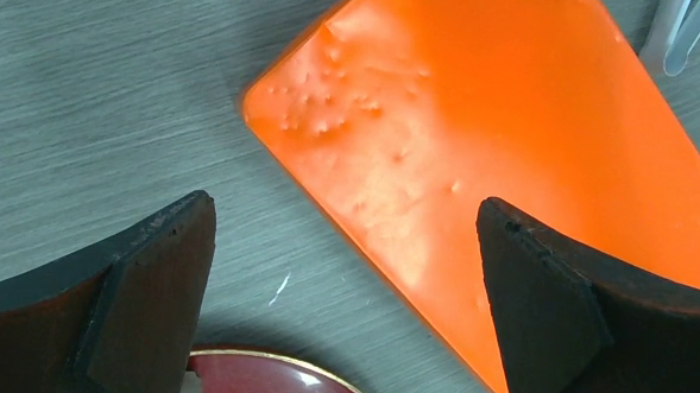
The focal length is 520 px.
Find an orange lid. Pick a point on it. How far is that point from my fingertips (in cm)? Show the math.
Where the fingertips would meet: at (344, 203), depth: about 14.9 cm
Orange lid: at (462, 92), depth: about 27.5 cm
Forward = object depth - fingertip depth = 27.5 - 14.9 = 12.6 cm
Right of the fingertips: about 6.2 cm
Down from the fingertips: about -4.5 cm
Straight-line distance = sqrt(forward^2 + right^2 + down^2) = sqrt(12.6^2 + 6.2^2 + (-4.5)^2) = 14.7 cm
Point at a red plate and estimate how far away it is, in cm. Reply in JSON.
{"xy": [263, 387], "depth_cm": 33.0}
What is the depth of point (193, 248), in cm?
13.0
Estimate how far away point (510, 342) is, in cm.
11.6
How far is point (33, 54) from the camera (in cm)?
28.1
